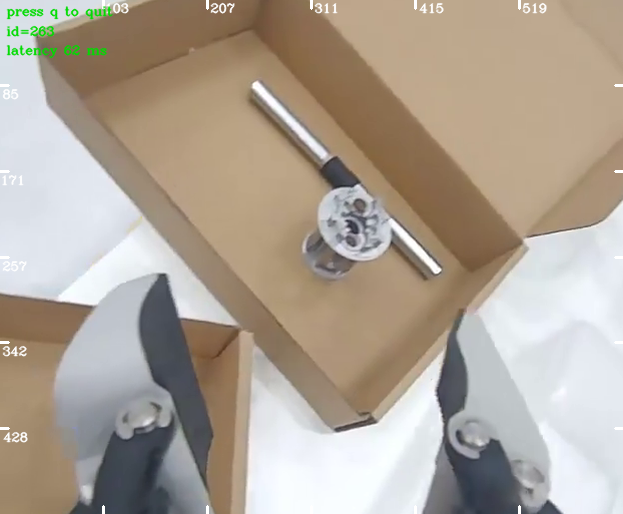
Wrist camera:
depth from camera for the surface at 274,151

41.7 centimeters

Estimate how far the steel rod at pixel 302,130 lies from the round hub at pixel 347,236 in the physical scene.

12.0 centimeters

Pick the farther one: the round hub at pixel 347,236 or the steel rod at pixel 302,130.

the steel rod

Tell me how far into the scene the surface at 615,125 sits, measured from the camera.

45.2 centimeters

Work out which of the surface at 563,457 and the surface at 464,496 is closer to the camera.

the surface at 464,496

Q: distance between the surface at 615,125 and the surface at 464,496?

47.6 centimeters

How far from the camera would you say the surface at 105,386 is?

9.3 centimeters

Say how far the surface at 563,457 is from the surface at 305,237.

29.9 centimeters

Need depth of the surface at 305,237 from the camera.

39.3 centimeters

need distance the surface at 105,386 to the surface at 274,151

34.3 centimeters

